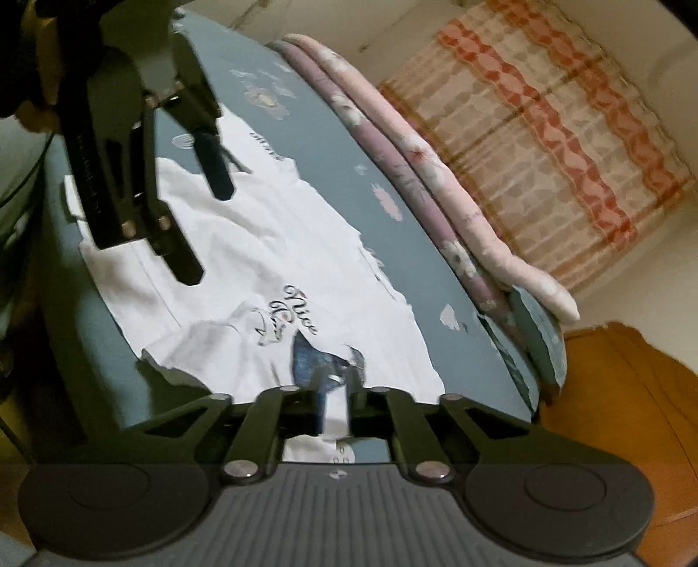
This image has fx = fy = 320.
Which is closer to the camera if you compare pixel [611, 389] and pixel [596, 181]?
Pixel [611, 389].
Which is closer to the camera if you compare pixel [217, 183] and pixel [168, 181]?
Pixel [217, 183].
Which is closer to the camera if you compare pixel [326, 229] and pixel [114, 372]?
Pixel [114, 372].
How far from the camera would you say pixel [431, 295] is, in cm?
Roughly 79.2 centimeters.
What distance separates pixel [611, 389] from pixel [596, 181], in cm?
Roughly 187.0 centimeters.
